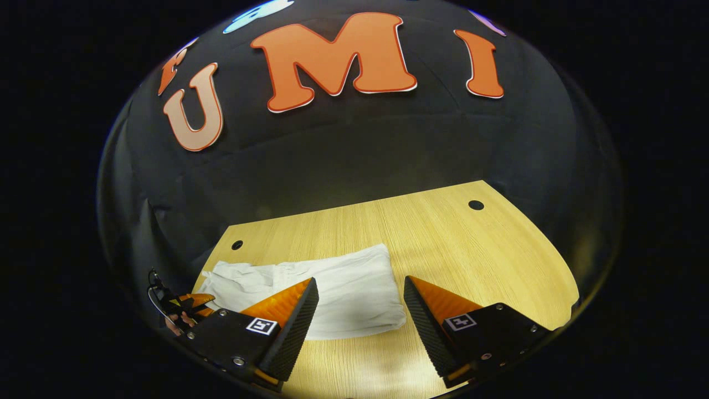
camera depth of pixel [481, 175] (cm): 55.2
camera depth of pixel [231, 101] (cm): 30.1
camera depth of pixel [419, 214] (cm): 52.0
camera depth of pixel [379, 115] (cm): 38.8
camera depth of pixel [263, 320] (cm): 6.6
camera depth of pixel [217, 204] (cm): 57.4
